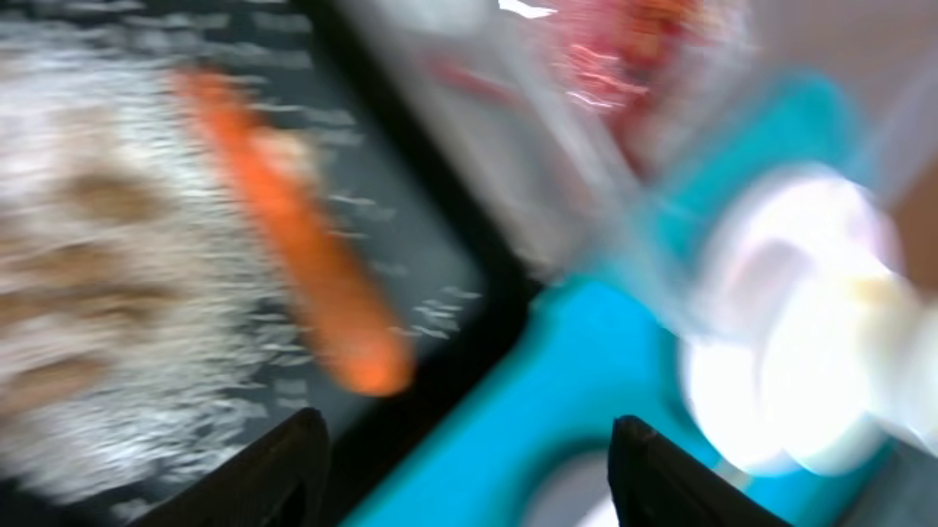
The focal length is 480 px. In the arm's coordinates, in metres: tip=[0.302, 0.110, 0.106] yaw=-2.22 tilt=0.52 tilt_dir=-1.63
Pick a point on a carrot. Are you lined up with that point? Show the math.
Carrot: pixel (293, 271)
Going straight down, the gripper lands at: (350, 304)
Error right in the image ≈ -0.021 m
Error up in the image ≈ 0.016 m
Image right, in the arm's axes = (cos(yaw), sin(yaw)) = (cos(-2.22), sin(-2.22)) = (-0.605, -0.797)
Image up, in the arm's axes = (-sin(yaw), cos(yaw)) = (0.797, -0.605)
Move = error right × image right + error up × image up = -0.021 × (-0.605, -0.797) + 0.016 × (0.797, -0.605) = (0.025, 0.007) m
New position = tip + move = (0.302, 0.110) + (0.025, 0.007) = (0.327, 0.117) m
Distance to move = √(0.025² + 0.007²) = 0.026 m
Lined up (within 0.02 m)? 0.026 ≥ 0.02, so no
